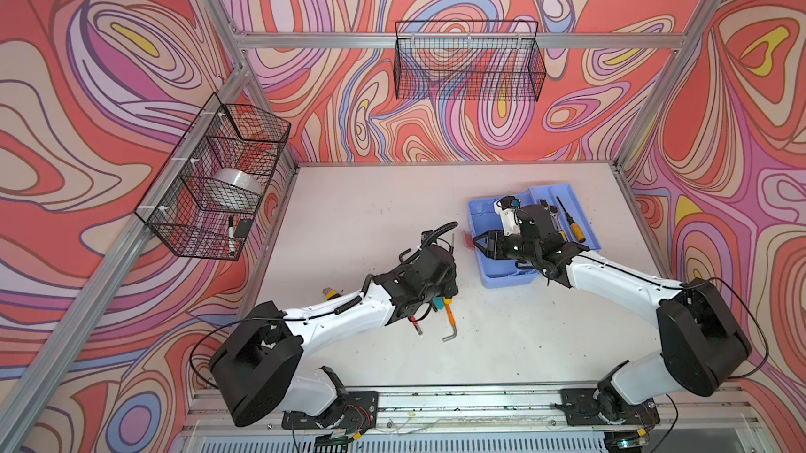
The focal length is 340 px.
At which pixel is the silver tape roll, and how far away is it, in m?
(236, 176), 0.755 m
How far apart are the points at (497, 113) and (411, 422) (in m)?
0.89
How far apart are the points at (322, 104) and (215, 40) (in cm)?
31.3
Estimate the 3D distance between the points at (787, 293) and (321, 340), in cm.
86.2
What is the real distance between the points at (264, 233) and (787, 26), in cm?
137.7
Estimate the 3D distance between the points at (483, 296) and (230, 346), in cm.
61.8
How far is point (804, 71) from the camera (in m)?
0.64
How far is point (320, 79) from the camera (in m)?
1.02
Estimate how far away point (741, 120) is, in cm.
77.2
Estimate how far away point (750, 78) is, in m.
0.75
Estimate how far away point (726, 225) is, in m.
0.81
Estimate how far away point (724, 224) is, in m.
0.82
